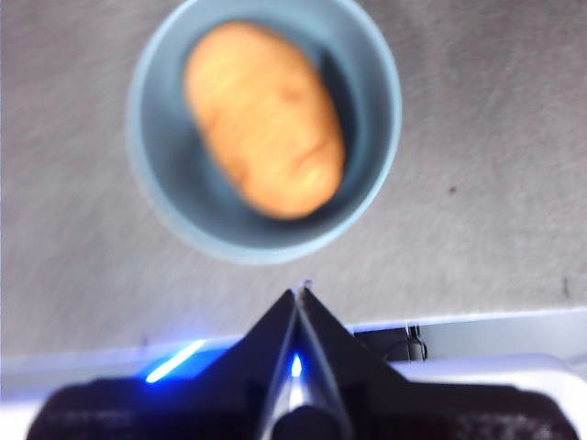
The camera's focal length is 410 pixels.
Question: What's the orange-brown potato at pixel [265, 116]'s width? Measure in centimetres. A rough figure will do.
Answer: 6 cm

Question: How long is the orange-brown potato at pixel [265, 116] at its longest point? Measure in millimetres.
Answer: 94 mm

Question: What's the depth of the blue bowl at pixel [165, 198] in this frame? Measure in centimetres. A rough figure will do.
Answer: 19 cm

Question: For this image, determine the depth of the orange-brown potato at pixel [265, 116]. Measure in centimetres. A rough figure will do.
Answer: 17 cm

